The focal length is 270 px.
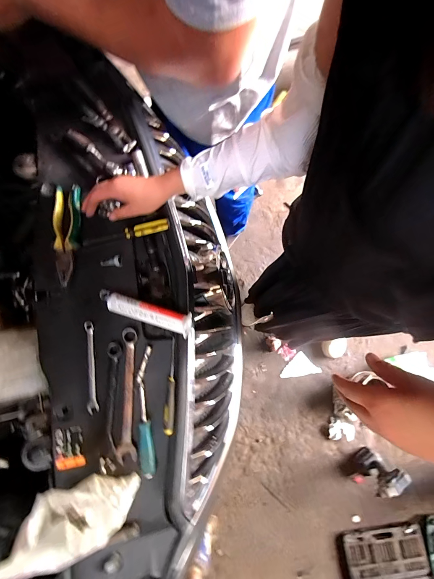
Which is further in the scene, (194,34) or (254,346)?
(254,346)

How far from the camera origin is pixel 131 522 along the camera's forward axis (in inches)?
17.36

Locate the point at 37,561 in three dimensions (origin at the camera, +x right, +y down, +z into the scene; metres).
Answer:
(-0.230, 0.349, 0.345)

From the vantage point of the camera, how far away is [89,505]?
0.353 meters

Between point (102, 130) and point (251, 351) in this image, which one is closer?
point (102, 130)

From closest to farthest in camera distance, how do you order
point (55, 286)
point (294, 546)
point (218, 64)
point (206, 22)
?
point (206, 22) → point (218, 64) → point (55, 286) → point (294, 546)

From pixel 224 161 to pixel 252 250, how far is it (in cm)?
103.6

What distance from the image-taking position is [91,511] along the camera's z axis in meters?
0.351

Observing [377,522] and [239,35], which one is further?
[377,522]

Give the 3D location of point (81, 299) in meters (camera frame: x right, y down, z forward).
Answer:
(-0.251, 0.018, 0.499)

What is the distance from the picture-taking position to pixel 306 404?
1340 millimetres

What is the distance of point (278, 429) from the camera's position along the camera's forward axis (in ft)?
4.314

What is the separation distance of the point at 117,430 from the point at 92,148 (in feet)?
1.741

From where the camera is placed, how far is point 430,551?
3.903 ft

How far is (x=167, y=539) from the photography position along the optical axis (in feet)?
1.517

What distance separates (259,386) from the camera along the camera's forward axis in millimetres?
1339

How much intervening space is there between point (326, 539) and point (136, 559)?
121.8 centimetres

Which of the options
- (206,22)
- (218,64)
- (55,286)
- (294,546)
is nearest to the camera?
(206,22)

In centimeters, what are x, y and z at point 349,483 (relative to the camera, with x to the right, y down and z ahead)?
(62.8, 91.5, 128.4)

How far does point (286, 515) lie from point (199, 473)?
3.530ft

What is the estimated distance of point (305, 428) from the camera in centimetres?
131.4

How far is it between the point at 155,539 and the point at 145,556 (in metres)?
0.026

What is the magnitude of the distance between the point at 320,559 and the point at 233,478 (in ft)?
1.637
